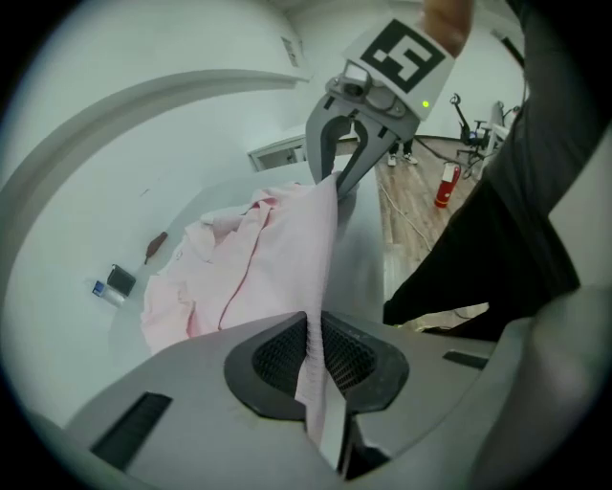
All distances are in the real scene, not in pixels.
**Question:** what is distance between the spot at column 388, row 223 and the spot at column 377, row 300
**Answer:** Around 109.0 centimeters, point to point.

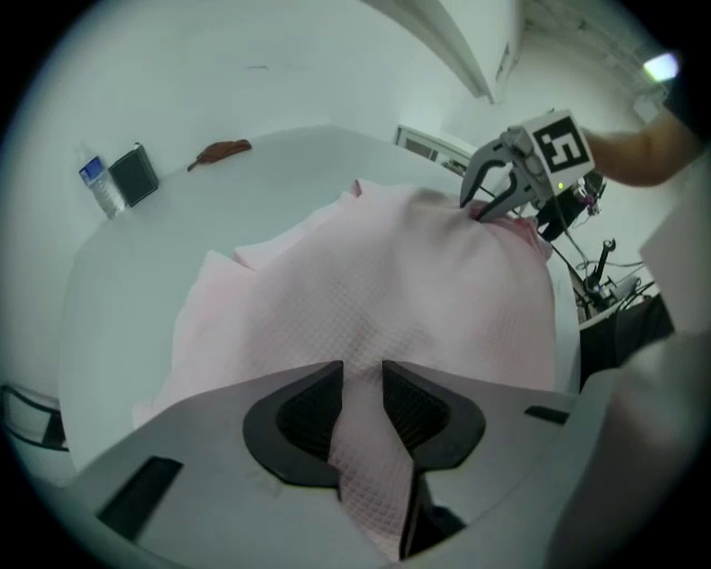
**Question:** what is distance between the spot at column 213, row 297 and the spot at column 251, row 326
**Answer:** Around 5.0 centimeters, point to point.

